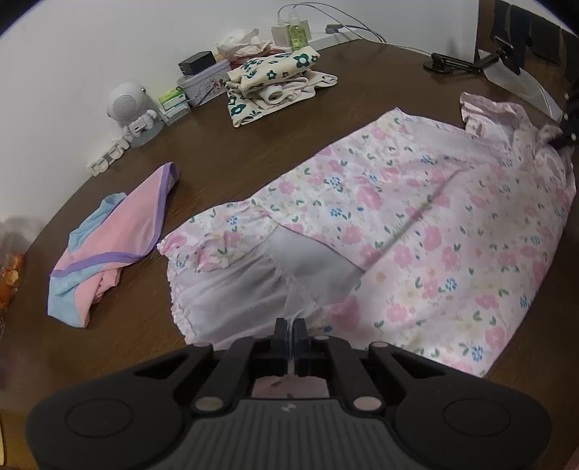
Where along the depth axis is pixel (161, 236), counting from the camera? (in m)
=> 0.279m.
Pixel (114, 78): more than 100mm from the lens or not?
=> Yes.
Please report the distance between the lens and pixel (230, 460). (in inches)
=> 1.6in.
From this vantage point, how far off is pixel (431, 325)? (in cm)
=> 15.4cm.
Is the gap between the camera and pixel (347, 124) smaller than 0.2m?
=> No.
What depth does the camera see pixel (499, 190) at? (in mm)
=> 189mm.
